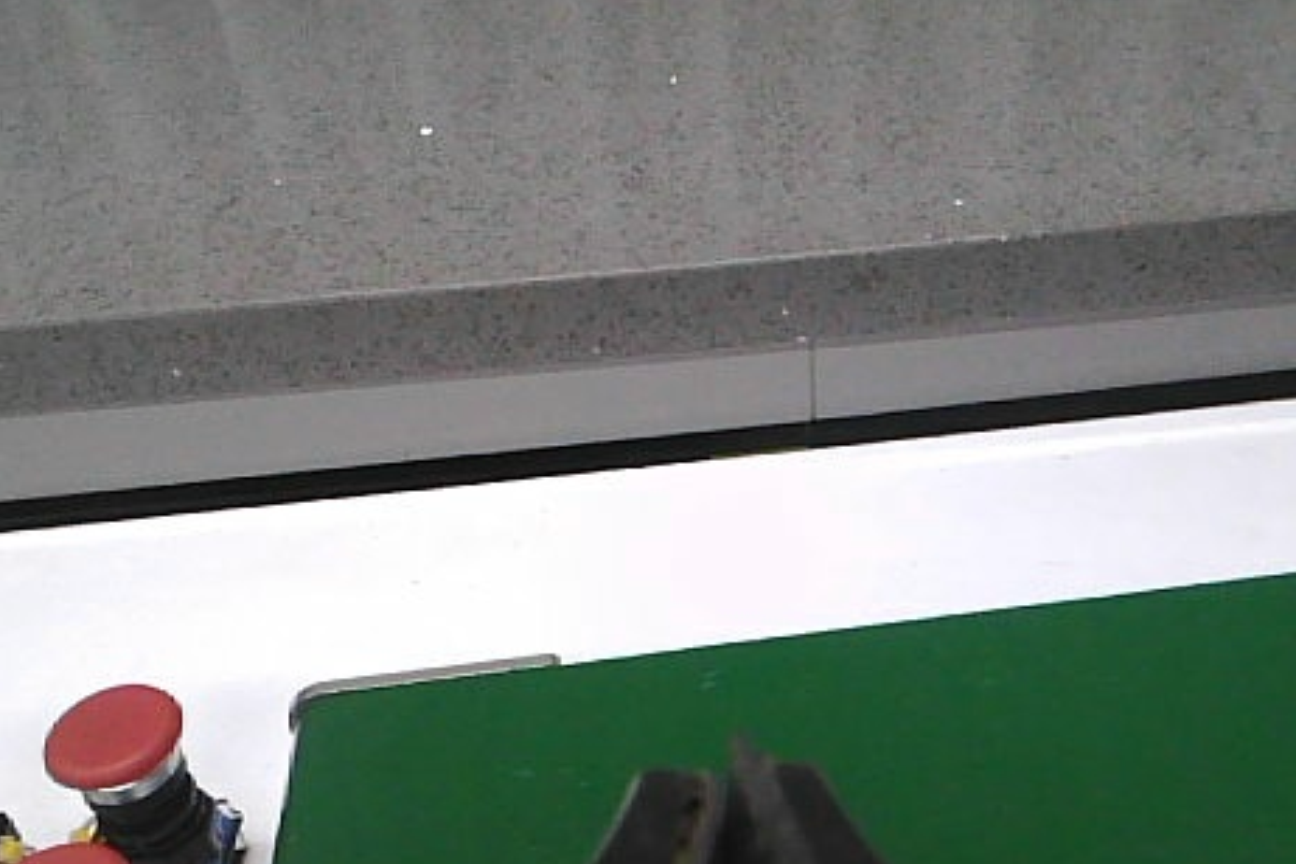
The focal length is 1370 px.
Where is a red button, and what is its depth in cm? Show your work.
Position in the image: (113, 736)
Endpoints: (49, 737), (178, 737)
Size in pixels = 178 - 49 = 129 px
Physical size ≈ 3.6 cm
Depth = focal length * physical size / size in pixels = 1370 * 3.6 / 129 = 38.2 cm
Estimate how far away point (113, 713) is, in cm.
39.8
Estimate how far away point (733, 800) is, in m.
0.118
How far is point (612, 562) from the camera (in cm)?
55.2
